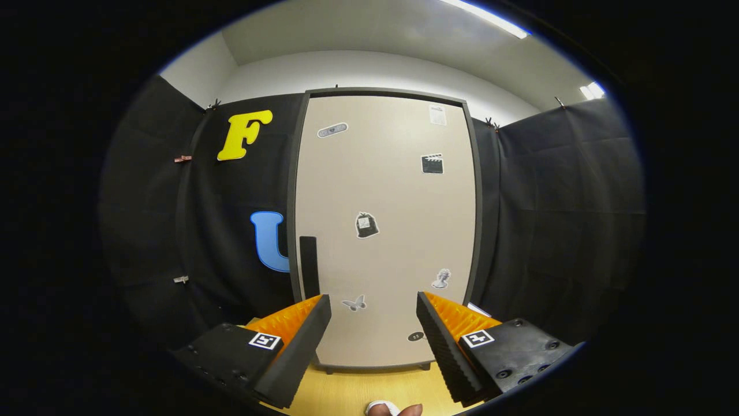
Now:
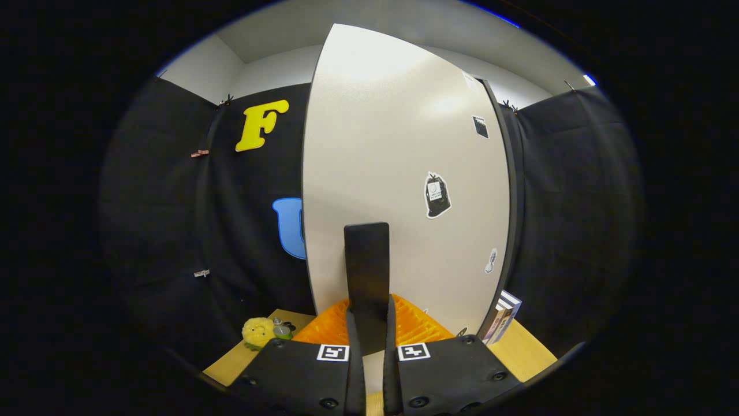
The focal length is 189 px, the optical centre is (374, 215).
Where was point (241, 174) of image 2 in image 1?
[221, 183]
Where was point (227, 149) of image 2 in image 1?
[209, 157]
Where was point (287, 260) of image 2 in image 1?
[264, 273]
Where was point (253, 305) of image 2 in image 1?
[231, 314]
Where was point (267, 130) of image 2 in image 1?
[249, 141]
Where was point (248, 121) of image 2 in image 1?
[232, 130]
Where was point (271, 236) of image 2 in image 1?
[248, 247]
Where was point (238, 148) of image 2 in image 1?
[220, 157]
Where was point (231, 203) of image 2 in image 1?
[212, 212]
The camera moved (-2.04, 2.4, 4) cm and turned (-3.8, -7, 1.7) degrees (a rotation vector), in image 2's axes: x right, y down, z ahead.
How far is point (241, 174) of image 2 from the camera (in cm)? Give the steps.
Same point in image 1: (221, 183)
Lens distortion: too large to triangulate
Estimated depth ≈ 68.7 cm
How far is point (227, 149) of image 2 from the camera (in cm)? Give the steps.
Same point in image 1: (209, 157)
Lens distortion: too large to triangulate
Estimated depth ≈ 66.0 cm
